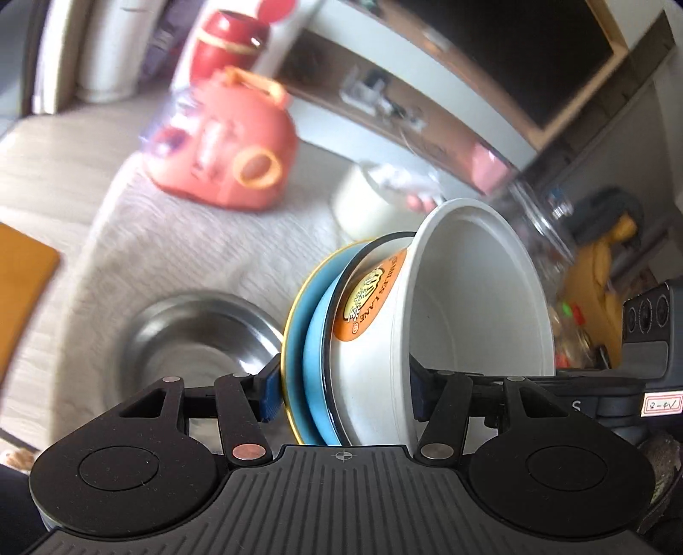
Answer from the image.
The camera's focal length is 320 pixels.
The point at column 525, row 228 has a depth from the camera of 53.0 cm.
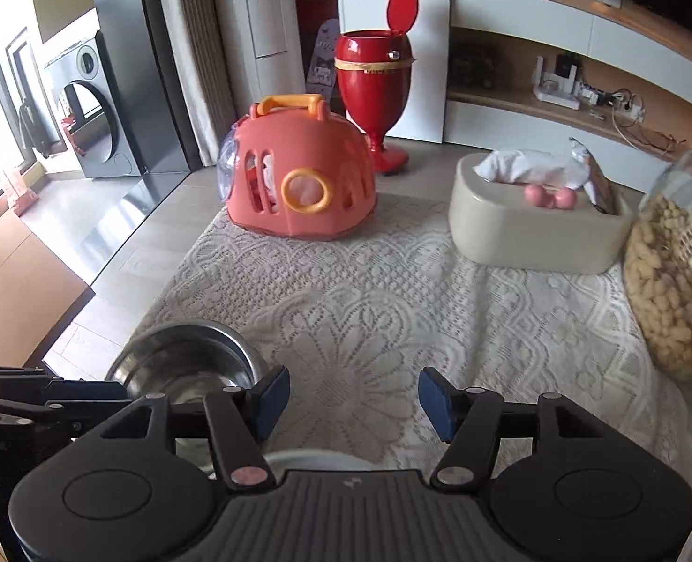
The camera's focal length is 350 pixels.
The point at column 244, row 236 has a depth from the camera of 48.3 cm.
